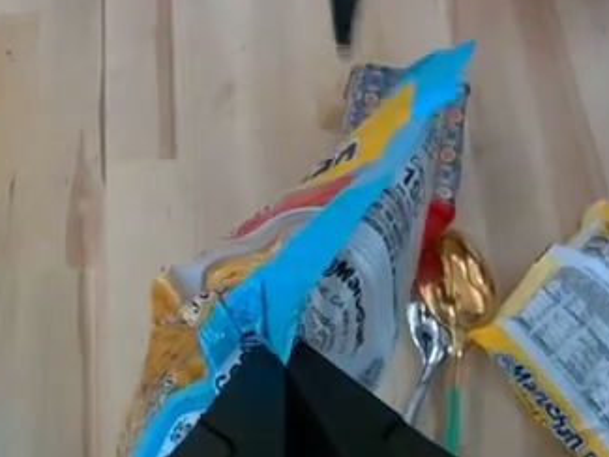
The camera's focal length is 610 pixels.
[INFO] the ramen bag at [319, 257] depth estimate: 11.2 centimeters
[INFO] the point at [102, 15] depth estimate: 38.8 centimeters
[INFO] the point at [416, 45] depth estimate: 40.5 centimeters
